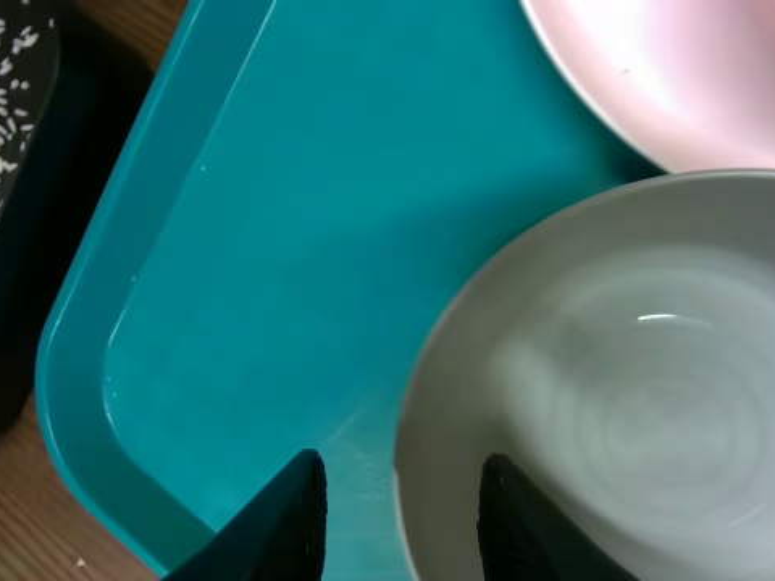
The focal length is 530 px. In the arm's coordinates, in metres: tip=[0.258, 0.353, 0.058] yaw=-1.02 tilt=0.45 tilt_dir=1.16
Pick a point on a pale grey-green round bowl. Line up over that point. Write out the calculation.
Pale grey-green round bowl: at (664, 388)
Going straight down, the gripper lands at: (433, 429)
Offset right in the picture: about 0.054 m
Offset up in the picture: about 0.008 m
Picture right, in the arm's axes = (cos(yaw), sin(yaw)) = (cos(-1.02), sin(-1.02)) = (0.523, -0.852)
Picture up, in the arm's axes = (-sin(yaw), cos(yaw)) = (0.852, 0.523)
Move = offset right * picture right + offset up * picture up = 0.054 * (0.523, -0.852) + 0.008 * (0.852, 0.523) = (0.035, -0.042) m
Goal = tip + move = (0.258, 0.353) + (0.035, -0.042) = (0.293, 0.311) m
Length of the move = sqrt(0.035^2 + (-0.042)^2) = 0.055 m
Already lined up (within 0.02 m)? 0.055 >= 0.02, so no
